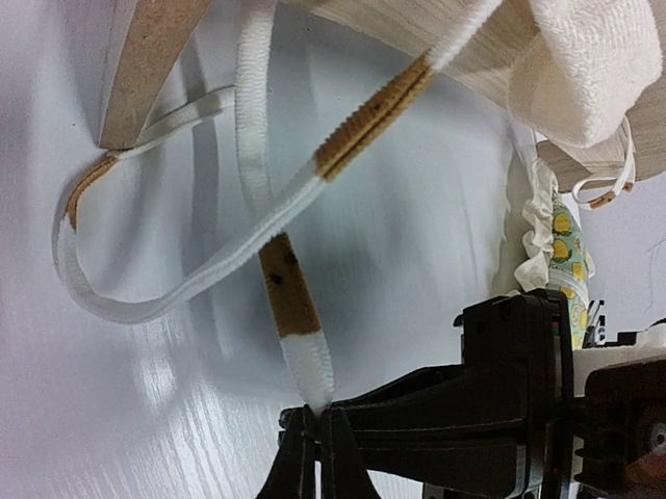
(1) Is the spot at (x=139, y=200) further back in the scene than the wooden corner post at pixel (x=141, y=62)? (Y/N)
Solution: Y.
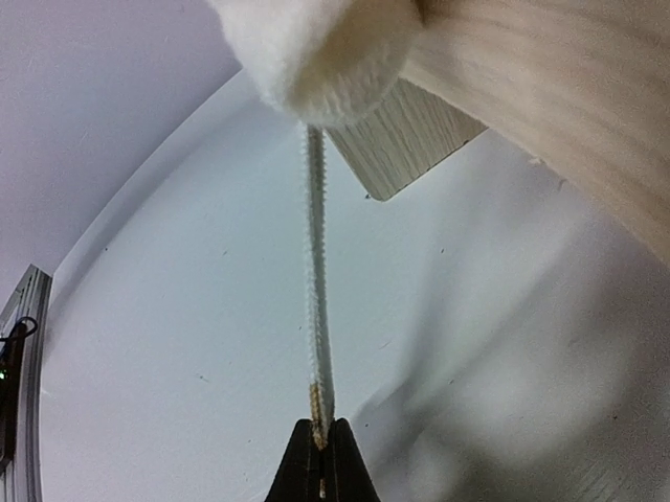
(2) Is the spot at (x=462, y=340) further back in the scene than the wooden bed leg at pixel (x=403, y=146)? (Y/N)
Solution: N.
